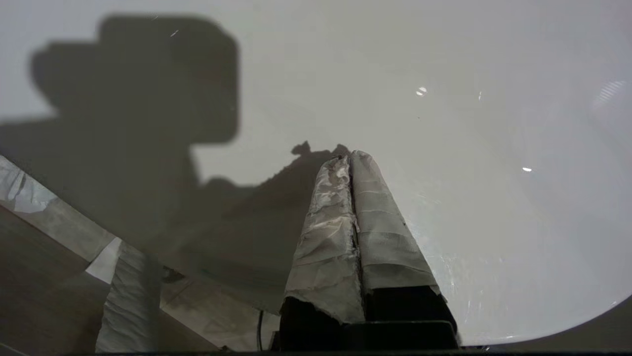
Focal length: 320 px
[INFO] farther from camera (the spot at <5, 215> vs the spot at <112, 258>): spot at <112, 258>
[INFO] estimated 3D distance, the spot at <27, 235> to the spot at <81, 271> (meters): 0.120
[INFO] depth order the spot at <57, 230> vs the spot at <171, 321> - farther: spot at <171, 321>
[INFO] the spot at <27, 235> camera depth (meters): 0.615
[INFO] the spot at <171, 321>–the spot at <57, 230> distance (meters): 0.347
